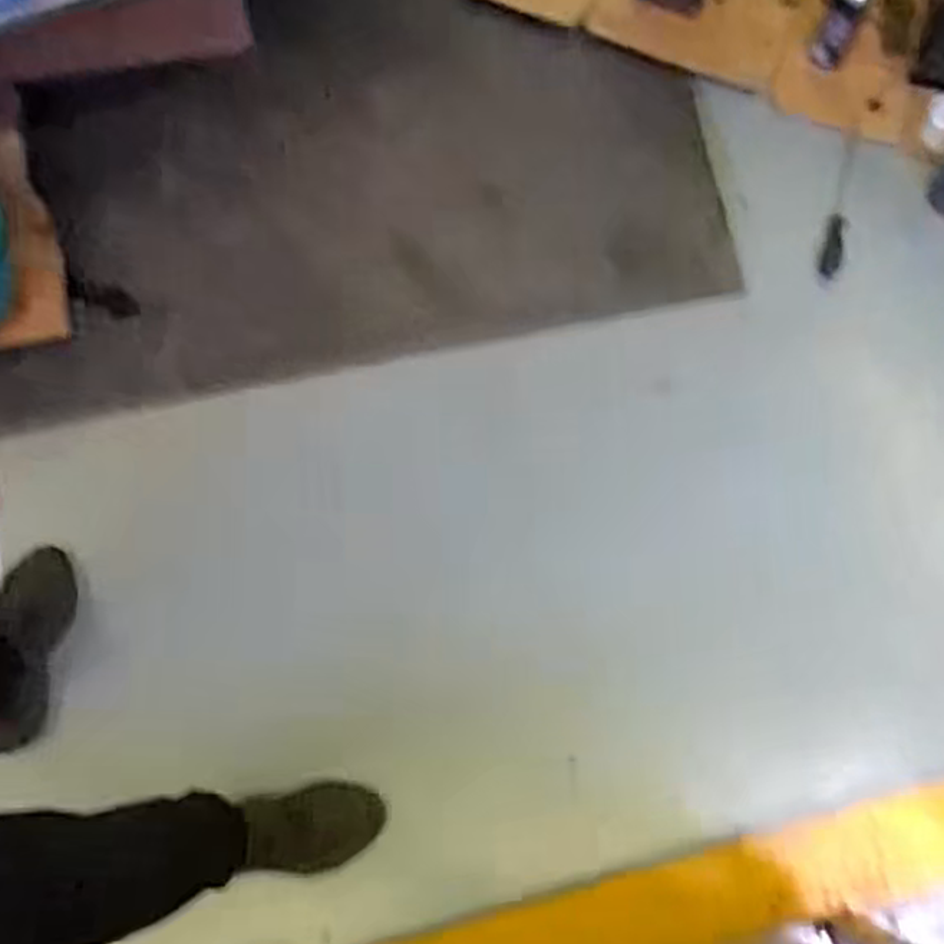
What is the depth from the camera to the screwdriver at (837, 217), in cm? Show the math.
Edges: (845, 136), (827, 283)
True span parallel to the image plane ≈ 25.1 cm
Apparent span = √((845 − 827)² + (283 − 136)²) = 148 px
Focal length ≈ 930 px
Depth = focal length × true span ÷ apparent span = 930 × 25.1 ÷ 148 = 157.7 cm
